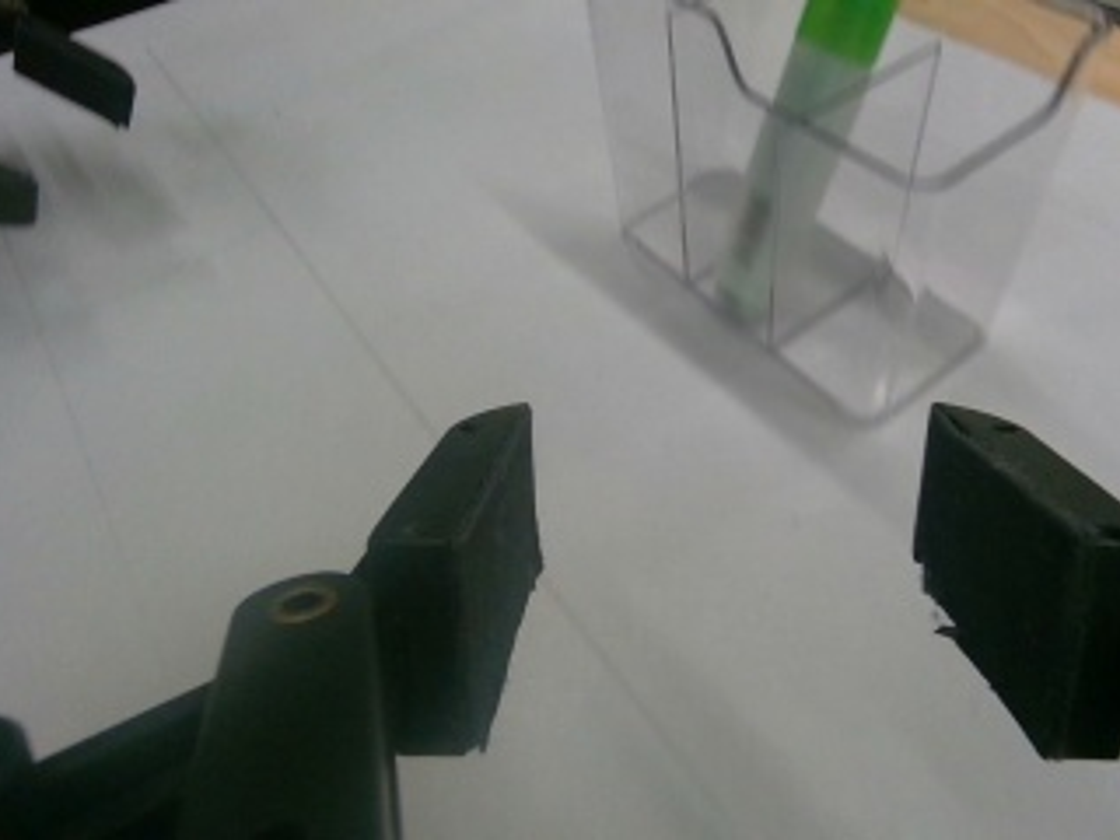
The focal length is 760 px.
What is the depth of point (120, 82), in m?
0.29
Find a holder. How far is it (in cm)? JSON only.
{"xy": [866, 183], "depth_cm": 17.1}
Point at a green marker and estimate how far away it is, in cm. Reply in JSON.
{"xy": [813, 71], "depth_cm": 20.6}
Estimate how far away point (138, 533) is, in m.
0.22
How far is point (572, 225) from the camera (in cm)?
29.5
